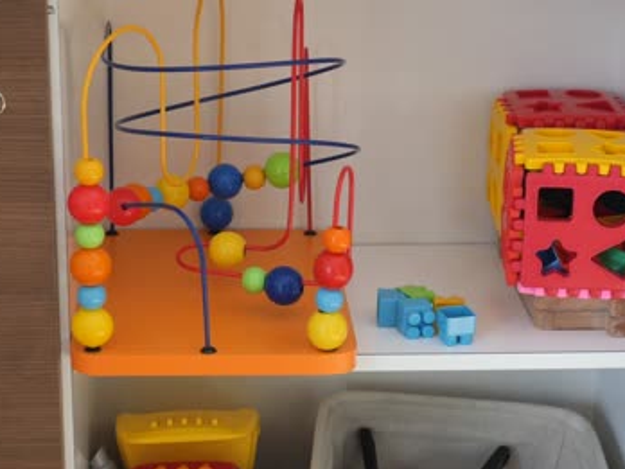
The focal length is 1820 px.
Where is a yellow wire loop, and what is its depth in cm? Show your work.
Location: (160, 87)
Edge pixels: (121, 27), (166, 176)
Size in the image = √((166 - 121)² + (176 - 27)²) = 156 px
Actual size ≈ 15.5 cm
Distance = focal length × actual size / size in the image = 1820 × 15.5 / 156 = 180.8 cm
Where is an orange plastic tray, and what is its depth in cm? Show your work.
Location: (180, 317)
Edge pixels: (72, 302), (352, 331)
Size in the image = √((352 - 72)² + (331 - 302)²) = 281 px
Actual size ≈ 27.2 cm
Distance = focal length × actual size / size in the image = 1820 × 27.2 / 281 = 176.2 cm
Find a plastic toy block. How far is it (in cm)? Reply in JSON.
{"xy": [582, 151], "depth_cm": 178.0}
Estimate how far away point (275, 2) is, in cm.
197.2
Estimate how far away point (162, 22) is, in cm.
197.7
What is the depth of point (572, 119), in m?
1.88
